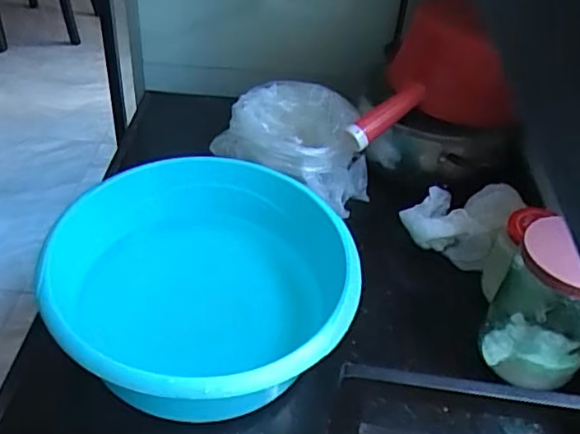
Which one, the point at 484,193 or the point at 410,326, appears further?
the point at 484,193

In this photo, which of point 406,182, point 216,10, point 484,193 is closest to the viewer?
point 484,193

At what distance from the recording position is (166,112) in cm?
102.6

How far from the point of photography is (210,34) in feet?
3.77

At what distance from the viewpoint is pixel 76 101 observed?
2.32 meters

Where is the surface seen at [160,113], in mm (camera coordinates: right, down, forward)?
(-226, -181, 1023)

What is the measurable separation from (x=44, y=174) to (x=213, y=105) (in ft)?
3.98

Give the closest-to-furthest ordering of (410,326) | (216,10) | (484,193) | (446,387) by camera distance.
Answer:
(446,387) → (410,326) → (484,193) → (216,10)

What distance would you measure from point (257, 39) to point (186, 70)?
150mm

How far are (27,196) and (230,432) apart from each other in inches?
63.08

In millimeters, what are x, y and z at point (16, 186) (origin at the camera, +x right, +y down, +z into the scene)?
(-937, -105, 1967)

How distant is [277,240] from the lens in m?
0.72

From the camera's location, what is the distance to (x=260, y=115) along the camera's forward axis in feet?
2.93

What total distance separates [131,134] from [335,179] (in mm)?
392

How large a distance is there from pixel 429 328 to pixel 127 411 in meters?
0.34

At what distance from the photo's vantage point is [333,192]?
0.83m

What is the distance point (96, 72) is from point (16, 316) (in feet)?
4.13

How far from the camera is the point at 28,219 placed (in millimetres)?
1833

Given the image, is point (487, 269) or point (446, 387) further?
point (487, 269)

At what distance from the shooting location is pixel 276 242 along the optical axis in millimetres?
720

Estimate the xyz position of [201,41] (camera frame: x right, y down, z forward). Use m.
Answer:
(-0.175, -0.349, 1.160)

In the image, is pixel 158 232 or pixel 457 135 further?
pixel 457 135

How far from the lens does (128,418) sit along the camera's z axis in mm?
585
